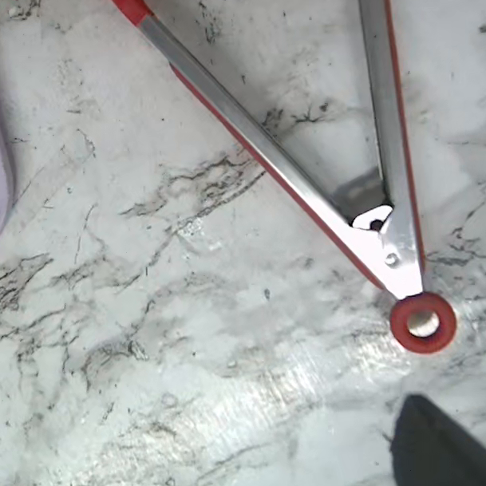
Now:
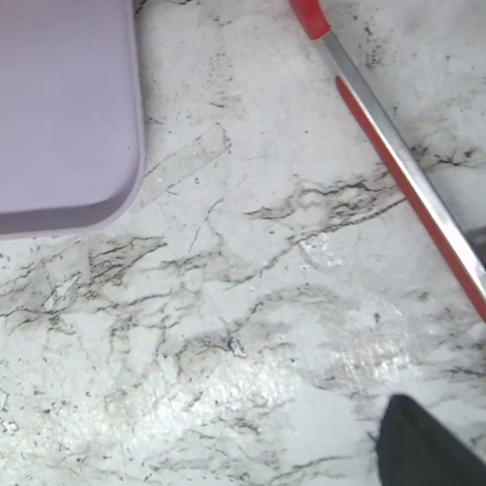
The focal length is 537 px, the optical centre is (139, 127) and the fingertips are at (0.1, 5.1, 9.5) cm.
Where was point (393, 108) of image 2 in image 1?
[240, 78]
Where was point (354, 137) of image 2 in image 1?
[207, 116]
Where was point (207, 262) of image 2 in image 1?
[93, 269]
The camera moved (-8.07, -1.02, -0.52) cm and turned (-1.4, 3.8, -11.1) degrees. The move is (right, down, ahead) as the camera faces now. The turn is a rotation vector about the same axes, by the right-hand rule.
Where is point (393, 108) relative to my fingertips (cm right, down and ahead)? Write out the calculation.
Same point in image 1: (240, 78)
Lens distortion: small
Without the rotation = (240, 78) rotated by (1.4, -3.8, 11.1) degrees = (213, 82)
Shift in x = 213 - 393 = -180 px
Pixels from centre = 213 - 139 = 74 px
Depth = (focal length * move right - pixels from centre * move ahead) / shift = (537 * (-8.07) - 74 * (-0.52)) / (-180) = (-4333.59 - (-38.48)) / (-180) = -4295.11 / (-180) = 23.9 cm
Right of the camera = (x - centre x) * depth / focal length = (393 - 139) * 23.9 / 537 = 11.3 cm
Down from the camera = (y - centre y) * depth / focal length = (108 - 127) * 23.9 / 537 = -0.8 cm
From the fingertips = (right, down, depth) - fingertips = (11.3, -0.8, 23.9) - (0.1, 5.1, 9.5) = (11.2, -5.9, 14.4) cm
Between the fingers? no
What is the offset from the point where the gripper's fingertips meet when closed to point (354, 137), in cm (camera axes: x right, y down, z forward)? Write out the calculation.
Same point in image 1: (207, 116)
Lens distortion: small
Without the rotation = (207, 116) rotated by (1.4, -3.8, 11.1) degrees = (173, 113)
Shift in x = 173 - 354 = -181 px
Pixels from centre = 173 - 139 = 34 px
Depth = (focal length * move right - pixels from centre * move ahead) / shift = (537 * (-8.07) - 34 * (-0.52)) / (-181) = (-4333.59 - (-17.68)) / (-181) = -4315.91 / (-181) = 23.8 cm
Right of the camera = (x - centre x) * depth / focal length = (354 - 139) * 23.8 / 537 = 9.5 cm
Down from the camera = (y - centre y) * depth / focal length = (137 - 127) * 23.8 / 537 = 0.4 cm
From the fingertips = (right, down, depth) - fingertips = (9.5, 0.4, 23.8) - (0.1, 5.1, 9.5) = (9.4, -4.7, 14.3) cm
Between the fingers? no
